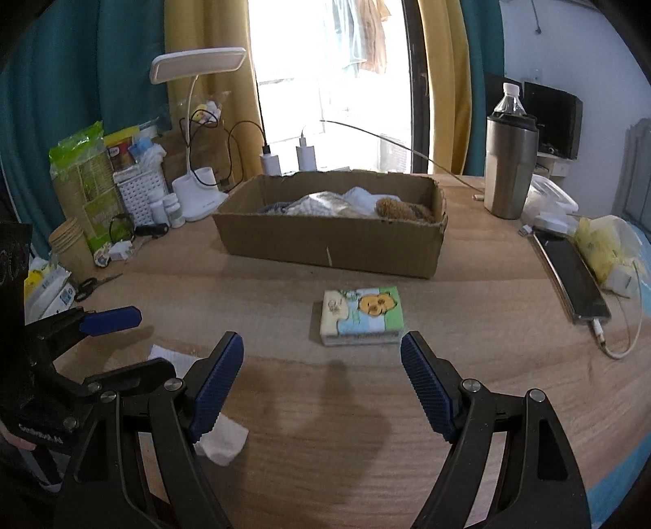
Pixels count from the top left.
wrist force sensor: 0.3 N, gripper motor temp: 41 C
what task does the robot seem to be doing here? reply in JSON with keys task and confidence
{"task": "tidying or picking up items on a desk", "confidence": "low"}
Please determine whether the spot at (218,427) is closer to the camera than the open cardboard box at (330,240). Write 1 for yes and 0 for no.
1
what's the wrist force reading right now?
The wrist force sensor reads 0.3 N.
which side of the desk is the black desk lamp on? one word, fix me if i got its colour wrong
White
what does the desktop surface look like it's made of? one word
Wood
